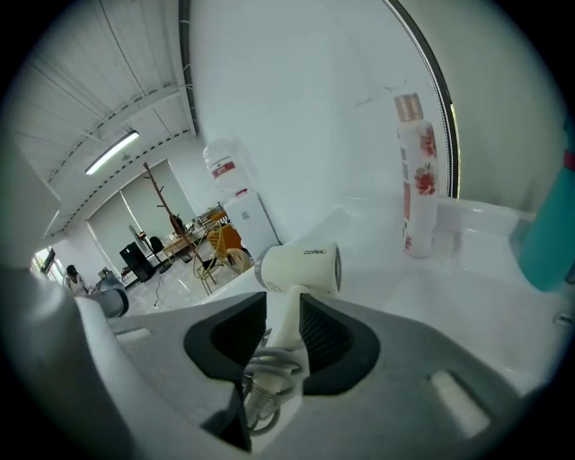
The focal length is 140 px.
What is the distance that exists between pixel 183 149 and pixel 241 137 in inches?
131.59

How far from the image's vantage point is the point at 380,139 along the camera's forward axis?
205mm

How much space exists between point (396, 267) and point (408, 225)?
70mm

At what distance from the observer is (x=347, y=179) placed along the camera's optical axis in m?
0.331

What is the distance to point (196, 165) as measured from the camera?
296.1 centimetres

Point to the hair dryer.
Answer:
[302,266]

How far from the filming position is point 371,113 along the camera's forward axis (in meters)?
0.187

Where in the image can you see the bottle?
(419, 175)

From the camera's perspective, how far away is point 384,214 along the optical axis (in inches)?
10.40

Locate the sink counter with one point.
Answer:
(466,296)

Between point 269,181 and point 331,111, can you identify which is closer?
point 331,111

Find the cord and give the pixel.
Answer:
(265, 383)

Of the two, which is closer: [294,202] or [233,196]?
[294,202]

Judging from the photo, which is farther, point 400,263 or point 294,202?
point 294,202

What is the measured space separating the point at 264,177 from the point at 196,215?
11.206 ft

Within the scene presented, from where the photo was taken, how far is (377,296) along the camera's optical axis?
0.168 meters

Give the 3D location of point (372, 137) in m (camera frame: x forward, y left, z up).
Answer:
(0.216, -0.176, 0.186)

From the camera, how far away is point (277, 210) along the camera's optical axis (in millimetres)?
915

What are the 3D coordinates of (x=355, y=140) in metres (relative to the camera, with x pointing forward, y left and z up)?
(0.252, -0.156, 0.196)

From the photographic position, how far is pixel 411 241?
162 millimetres

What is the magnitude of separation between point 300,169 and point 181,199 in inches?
152.30
